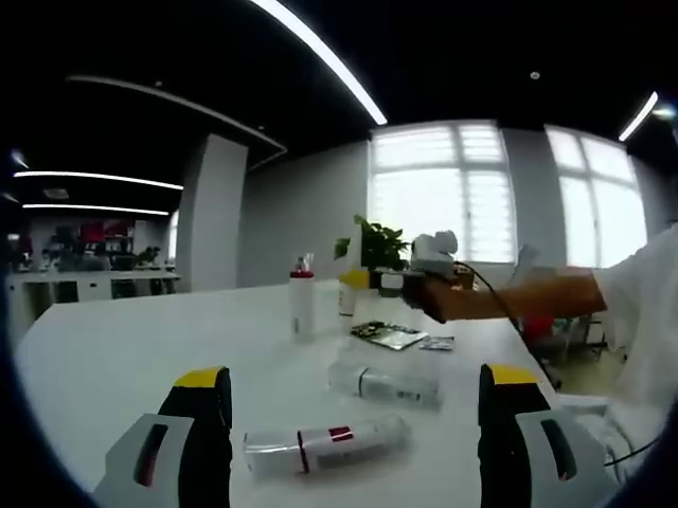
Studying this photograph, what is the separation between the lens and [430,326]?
49.6 centimetres

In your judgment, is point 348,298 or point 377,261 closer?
point 348,298

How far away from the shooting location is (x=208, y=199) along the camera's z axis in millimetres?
2277

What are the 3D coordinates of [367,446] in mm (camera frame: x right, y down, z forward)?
(12, 127, 119)

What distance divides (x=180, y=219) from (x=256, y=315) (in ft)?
9.28

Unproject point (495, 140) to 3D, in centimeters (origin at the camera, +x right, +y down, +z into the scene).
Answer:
(172.1, -148.4, 191.5)

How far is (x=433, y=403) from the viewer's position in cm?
19.8

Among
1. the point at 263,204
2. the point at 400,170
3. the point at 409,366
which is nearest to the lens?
the point at 409,366

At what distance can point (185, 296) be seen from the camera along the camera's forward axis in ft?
2.38

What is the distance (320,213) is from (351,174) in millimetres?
650

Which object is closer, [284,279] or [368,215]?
[368,215]

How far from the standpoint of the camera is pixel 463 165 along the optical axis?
2121 millimetres

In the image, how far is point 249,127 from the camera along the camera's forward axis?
7.337 ft

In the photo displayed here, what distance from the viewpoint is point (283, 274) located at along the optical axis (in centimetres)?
317.0

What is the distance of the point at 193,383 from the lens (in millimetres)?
72

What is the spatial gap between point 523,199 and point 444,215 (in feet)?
3.22

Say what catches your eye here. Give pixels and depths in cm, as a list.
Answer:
- potted plant [373,246]: 101.6 cm

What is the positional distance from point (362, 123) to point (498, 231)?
2.15 metres
